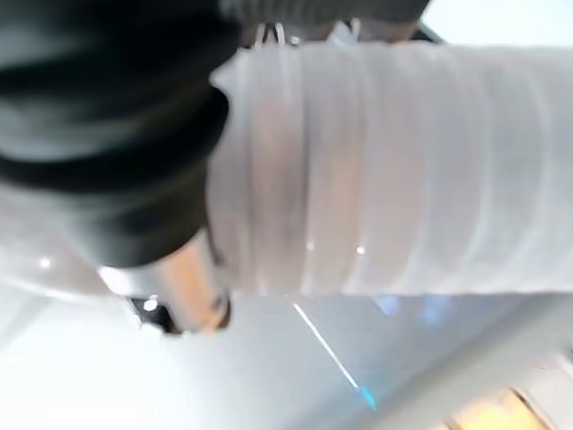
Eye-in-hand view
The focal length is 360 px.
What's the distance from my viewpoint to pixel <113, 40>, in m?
Approximately 0.043 m
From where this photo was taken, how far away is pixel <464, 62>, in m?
Approximately 0.098 m
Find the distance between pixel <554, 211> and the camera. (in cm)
Approximately 9.9 cm
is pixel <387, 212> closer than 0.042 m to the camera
No
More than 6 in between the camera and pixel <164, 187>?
No
